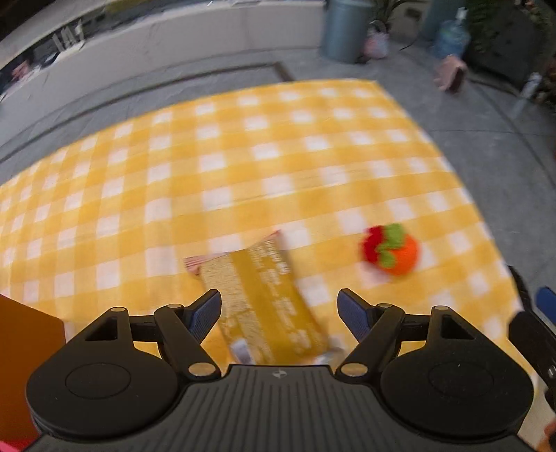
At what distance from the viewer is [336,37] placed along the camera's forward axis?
1.082 meters

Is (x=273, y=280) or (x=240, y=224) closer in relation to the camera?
(x=273, y=280)

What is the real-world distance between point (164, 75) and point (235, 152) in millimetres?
1186

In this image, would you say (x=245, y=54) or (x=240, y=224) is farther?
(x=245, y=54)

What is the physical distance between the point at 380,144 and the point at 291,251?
199 millimetres

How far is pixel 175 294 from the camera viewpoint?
0.704ft

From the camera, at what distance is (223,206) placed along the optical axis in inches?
10.20

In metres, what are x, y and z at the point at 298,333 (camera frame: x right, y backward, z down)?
(0.013, -0.176, 0.070)

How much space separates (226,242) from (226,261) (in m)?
0.033

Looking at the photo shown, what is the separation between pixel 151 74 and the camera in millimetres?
1079

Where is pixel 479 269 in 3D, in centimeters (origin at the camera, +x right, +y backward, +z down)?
(23.5, -24.0, 4.2)

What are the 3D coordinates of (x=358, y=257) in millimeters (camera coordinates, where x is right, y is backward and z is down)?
(74, -239, 22)

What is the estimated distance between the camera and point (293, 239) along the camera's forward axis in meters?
0.244

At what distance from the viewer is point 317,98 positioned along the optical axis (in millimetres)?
356

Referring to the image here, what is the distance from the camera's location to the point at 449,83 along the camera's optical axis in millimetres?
1119

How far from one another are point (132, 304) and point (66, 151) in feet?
0.968

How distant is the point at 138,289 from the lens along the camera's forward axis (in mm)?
214

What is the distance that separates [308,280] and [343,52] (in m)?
1.418

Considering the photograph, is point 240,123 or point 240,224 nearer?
point 240,224

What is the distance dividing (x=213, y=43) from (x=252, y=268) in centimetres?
140.5

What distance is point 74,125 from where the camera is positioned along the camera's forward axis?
901mm

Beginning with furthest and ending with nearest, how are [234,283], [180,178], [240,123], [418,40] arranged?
[418,40]
[240,123]
[180,178]
[234,283]

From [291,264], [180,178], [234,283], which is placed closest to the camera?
[234,283]
